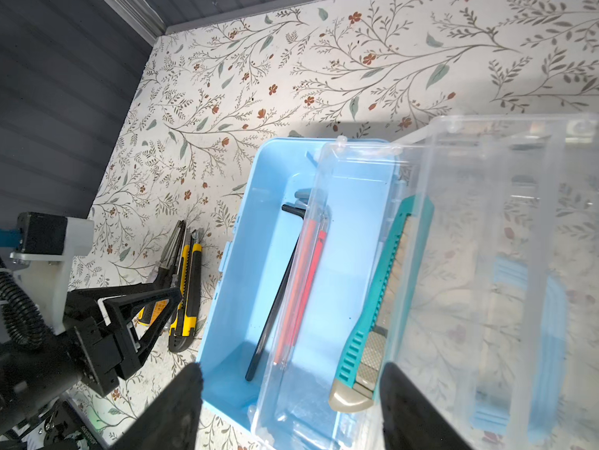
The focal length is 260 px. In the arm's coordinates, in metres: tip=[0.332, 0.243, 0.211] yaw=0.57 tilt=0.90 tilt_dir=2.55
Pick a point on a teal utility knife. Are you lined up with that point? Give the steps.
Teal utility knife: at (379, 299)
Where the gripper would land, going straight down: (356, 350)
Gap right in the image ≈ 0.020 m
Gap up in the image ≈ 0.033 m
Image right, in the arm's axes = (cos(yaw), sin(yaw)) = (cos(0.57), sin(0.57)) = (0.842, 0.540)
Image up, in the arm's axes = (-sin(yaw), cos(yaw)) = (-0.540, 0.842)
Move = gap right * image right + gap up * image up = 0.020 * (0.842, 0.540) + 0.033 * (-0.540, 0.842) = (-0.001, 0.039) m
New position = tip + move = (0.332, 0.243) + (-0.001, 0.039) = (0.331, 0.282) m
Length of the move = sqrt((-0.001)^2 + 0.039^2) = 0.039 m
Lined up (within 0.02 m)? 0.039 >= 0.02, so no
